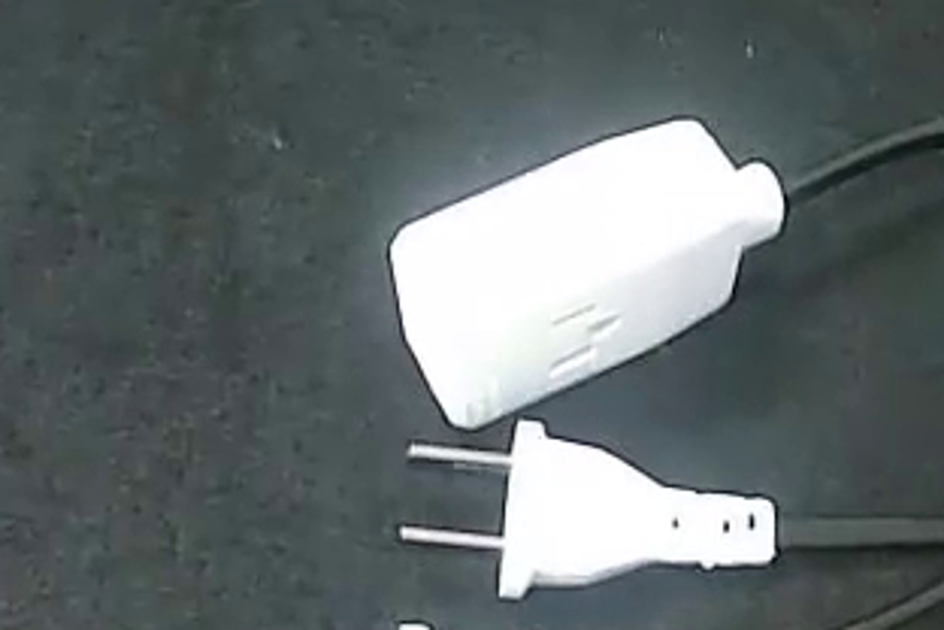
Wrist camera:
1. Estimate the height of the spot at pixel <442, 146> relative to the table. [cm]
0.0
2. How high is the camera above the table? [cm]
18.9
